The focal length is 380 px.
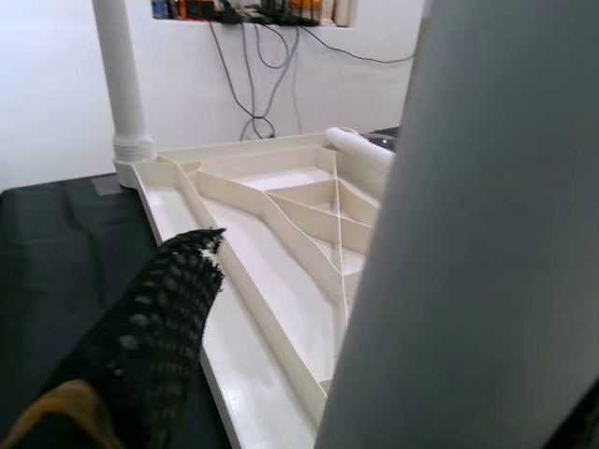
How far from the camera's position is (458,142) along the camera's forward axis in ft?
0.156

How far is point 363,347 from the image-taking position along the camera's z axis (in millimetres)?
66

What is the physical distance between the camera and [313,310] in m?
0.276

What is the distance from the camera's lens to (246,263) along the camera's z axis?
313 mm

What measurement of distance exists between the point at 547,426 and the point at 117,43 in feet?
1.652

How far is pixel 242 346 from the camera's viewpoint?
0.236 metres

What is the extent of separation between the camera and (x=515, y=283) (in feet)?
0.151

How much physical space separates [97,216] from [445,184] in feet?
1.359

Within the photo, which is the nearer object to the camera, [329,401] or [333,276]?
[329,401]

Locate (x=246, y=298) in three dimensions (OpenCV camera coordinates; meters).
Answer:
(-0.039, 0.055, 0.268)

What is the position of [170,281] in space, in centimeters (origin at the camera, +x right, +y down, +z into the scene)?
(-2.6, 1.2, 7.6)

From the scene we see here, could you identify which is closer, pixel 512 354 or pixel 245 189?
pixel 512 354

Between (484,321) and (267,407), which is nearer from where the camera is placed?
(484,321)

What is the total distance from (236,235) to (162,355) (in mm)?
288

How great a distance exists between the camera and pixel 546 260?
0.145 feet

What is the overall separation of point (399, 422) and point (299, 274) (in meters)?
0.246

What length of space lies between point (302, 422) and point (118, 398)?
0.524 ft

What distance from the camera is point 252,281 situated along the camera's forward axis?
0.892ft

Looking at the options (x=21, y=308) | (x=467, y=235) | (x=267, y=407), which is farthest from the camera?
(x=21, y=308)

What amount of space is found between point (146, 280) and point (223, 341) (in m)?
0.177

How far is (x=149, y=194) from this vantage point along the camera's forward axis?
1.342ft

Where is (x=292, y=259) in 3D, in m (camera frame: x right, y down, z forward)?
(-0.008, 0.033, 0.327)

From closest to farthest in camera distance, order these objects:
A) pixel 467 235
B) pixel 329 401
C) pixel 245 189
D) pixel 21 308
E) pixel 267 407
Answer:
pixel 467 235
pixel 329 401
pixel 267 407
pixel 21 308
pixel 245 189
